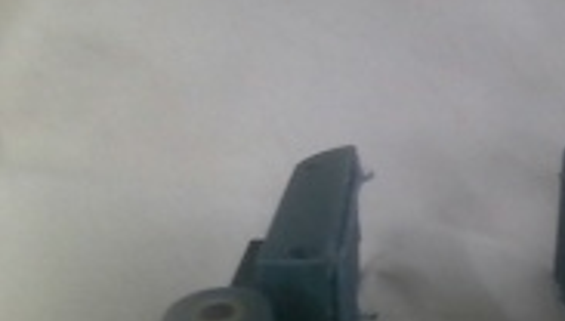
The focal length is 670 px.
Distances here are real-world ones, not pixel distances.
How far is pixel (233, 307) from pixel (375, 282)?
That's roughly 8.4 centimeters.
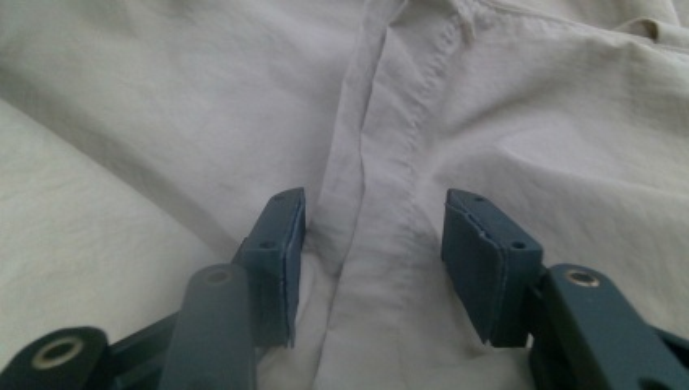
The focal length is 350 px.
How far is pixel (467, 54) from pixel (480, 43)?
That's roughly 0.8 centimeters.
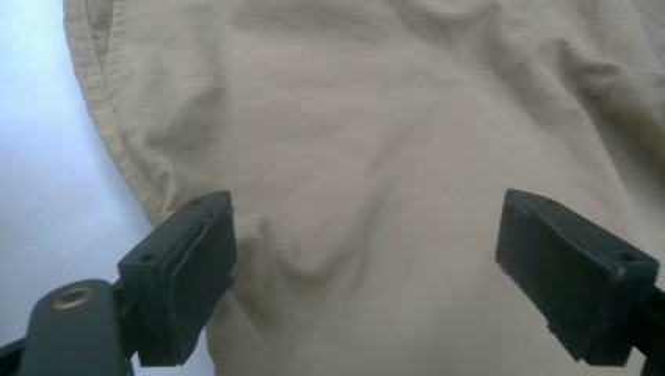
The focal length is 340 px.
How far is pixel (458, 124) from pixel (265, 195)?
That's roughly 11.4 centimeters.
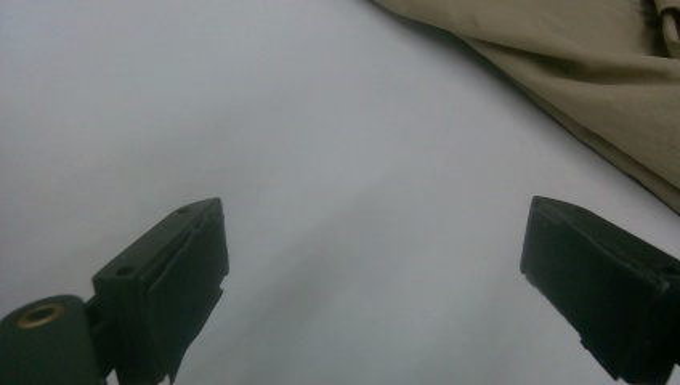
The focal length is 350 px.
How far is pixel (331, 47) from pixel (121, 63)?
That's roughly 12.4 centimeters.
